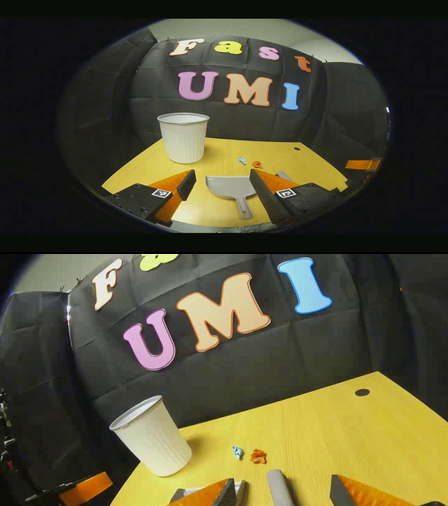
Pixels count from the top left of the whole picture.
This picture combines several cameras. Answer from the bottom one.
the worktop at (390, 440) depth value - 366 mm
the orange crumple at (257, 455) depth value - 565 mm
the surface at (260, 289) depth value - 861 mm
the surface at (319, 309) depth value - 823 mm
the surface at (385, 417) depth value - 459 mm
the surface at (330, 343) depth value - 854 mm
